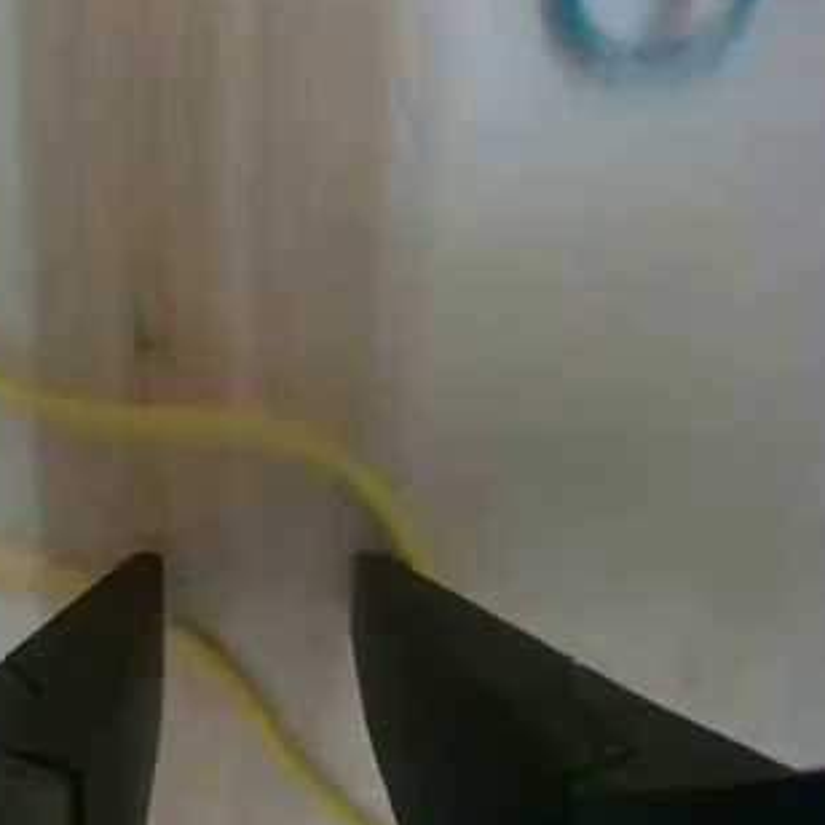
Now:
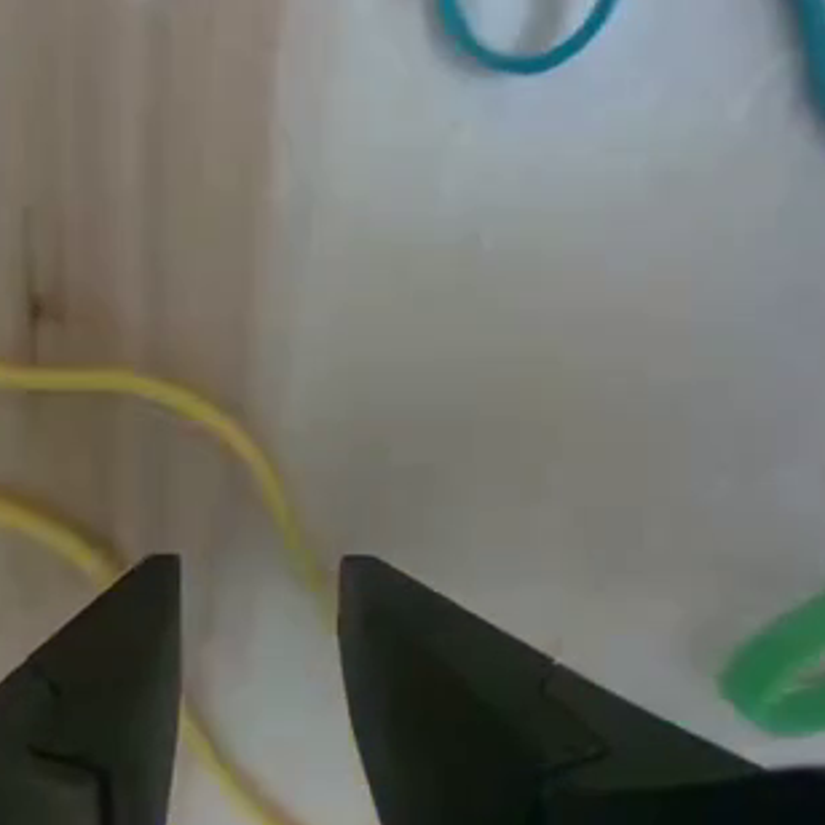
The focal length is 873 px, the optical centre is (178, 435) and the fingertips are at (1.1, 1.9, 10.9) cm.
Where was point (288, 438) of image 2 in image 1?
[404, 470]
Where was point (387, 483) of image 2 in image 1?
[506, 510]
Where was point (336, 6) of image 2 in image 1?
[447, 16]
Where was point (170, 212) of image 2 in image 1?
[277, 244]
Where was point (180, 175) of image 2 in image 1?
[286, 204]
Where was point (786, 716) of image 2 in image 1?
out of view
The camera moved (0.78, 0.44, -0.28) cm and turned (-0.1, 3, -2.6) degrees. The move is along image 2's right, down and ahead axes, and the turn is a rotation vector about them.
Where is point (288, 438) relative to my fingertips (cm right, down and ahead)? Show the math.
In image 1: (404, 470)
Lens distortion: small
With the camera's turn undone = (404, 470) rotated by (0.1, -3, 2.6) degrees = (354, 477)
Shift in x = 354 − 288 = 66 px
Pixels from centre = 354 − 178 = 176 px
Depth = (focal length × move right − pixels from centre × move ahead) ÷ shift = (873 × 0.78 − 176 × (-0.28)) ÷ 66 = (680.94 − (-49.28)) ÷ 66 = 730.22 ÷ 66 = 11.1 cm
Right of the camera = (x − centre x) × depth ÷ focal length = (288 − 178) × 11.1 ÷ 873 = 1.4 cm
Down from the camera = (y − centre y) × depth ÷ focal length = (438 − 435) × 11.1 ÷ 873 = 0.0 cm
Offset = (right, down, depth) − fingertips = (1.4, 0.0, 11.1) − (1.1, 1.9, 10.9) = (0.3, -1.9, 0.2) cm
Between the fingers? maybe
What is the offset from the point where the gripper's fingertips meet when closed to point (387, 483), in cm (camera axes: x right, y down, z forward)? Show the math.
In image 1: (506, 510)
Lens distortion: small
With the camera's turn undone = (506, 510) rotated by (0.1, -3, 2.6) degrees = (451, 521)
Shift in x = 451 − 387 = 64 px
Pixels from centre = 451 − 178 = 273 px
Depth = (focal length × move right − pixels from centre × move ahead) ÷ shift = (873 × 0.78 − 273 × (-0.28)) ÷ 64 = (680.94 − (-76.44)) ÷ 64 = 757.38 ÷ 64 = 11.8 cm
Right of the camera = (x − centre x) × depth ÷ focal length = (387 − 178) × 11.8 ÷ 873 = 2.8 cm
Down from the camera = (y − centre y) × depth ÷ focal length = (483 − 435) × 11.8 ÷ 873 = 0.6 cm
Offset = (right, down, depth) − fingertips = (2.8, 0.6, 11.8) − (1.1, 1.9, 10.9) = (1.7, -1.3, 0.9) cm
Between the fingers? maybe
